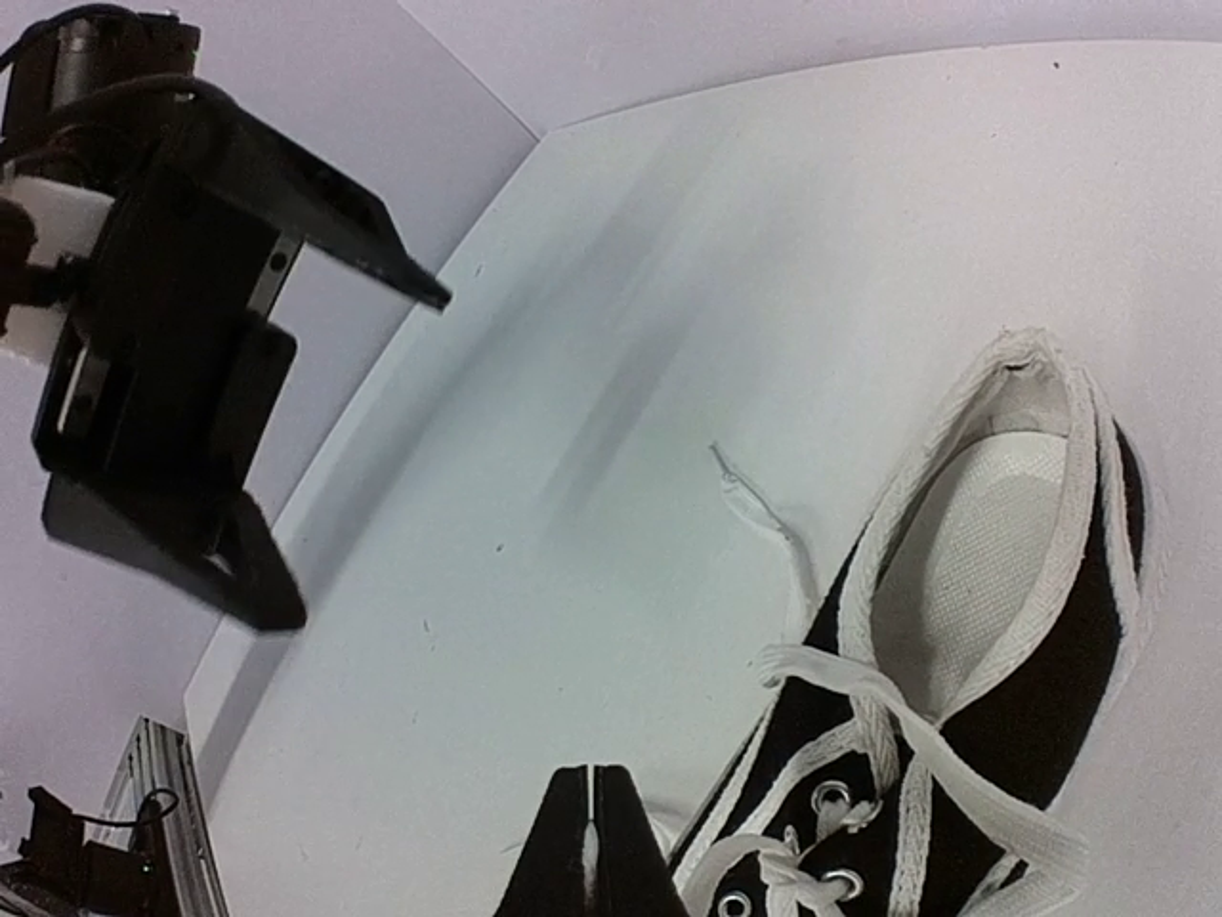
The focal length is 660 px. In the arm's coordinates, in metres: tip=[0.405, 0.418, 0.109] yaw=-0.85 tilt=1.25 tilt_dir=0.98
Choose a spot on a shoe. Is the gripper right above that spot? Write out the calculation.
Shoe: at (993, 652)
Spot straight below the gripper: (754, 823)
Error right in the image ~ 0.060 m
Error up in the image ~ 0.017 m
Image right, in the arm's axes = (cos(yaw), sin(yaw)) = (cos(-0.85), sin(-0.85)) = (0.660, -0.751)
Image up, in the arm's axes = (-sin(yaw), cos(yaw)) = (0.751, 0.660)
Move = error right * image right + error up * image up = 0.060 * (0.660, -0.751) + 0.017 * (0.751, 0.660) = (0.052, -0.034) m
New position = tip + move = (0.405, 0.418) + (0.052, -0.034) = (0.457, 0.384) m
Distance to move = sqrt(0.052**2 + (-0.034)**2) = 0.062 m
Lined up (within 0.02 m)? 0.062 >= 0.02, so no
